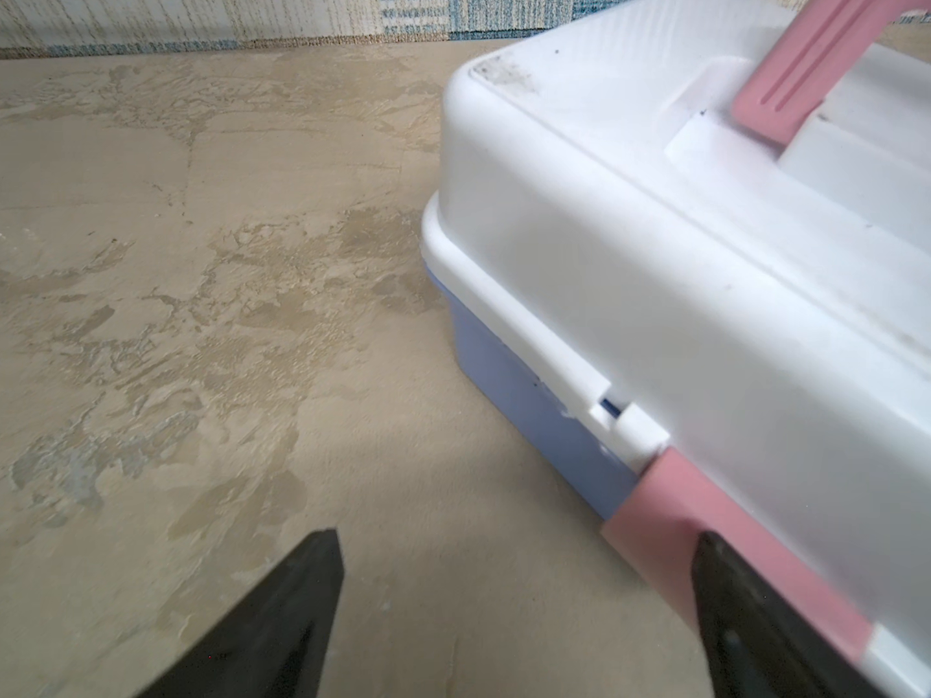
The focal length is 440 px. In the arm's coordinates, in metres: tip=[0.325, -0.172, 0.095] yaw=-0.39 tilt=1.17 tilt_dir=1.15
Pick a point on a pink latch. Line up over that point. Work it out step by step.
Pink latch: at (662, 505)
Where the gripper would land: (496, 618)
Error right in the picture ≈ 0.035 m
Error up in the picture ≈ 0.010 m
Picture right, in the arm's axes = (cos(yaw), sin(yaw)) = (cos(-0.39), sin(-0.39)) = (0.925, -0.380)
Picture up, in the arm's axes = (-sin(yaw), cos(yaw)) = (0.380, 0.925)
Move = error right · picture right + error up · picture up = 0.035 · (0.925, -0.380) + 0.010 · (0.380, 0.925) = (0.036, -0.004) m
New position = tip + move = (0.325, -0.172) + (0.036, -0.004) = (0.361, -0.176) m
Distance to move = √(0.036² + (-0.004)²) = 0.036 m
Lined up before moving (within 0.02 m)? 0.036 ≥ 0.02, so no
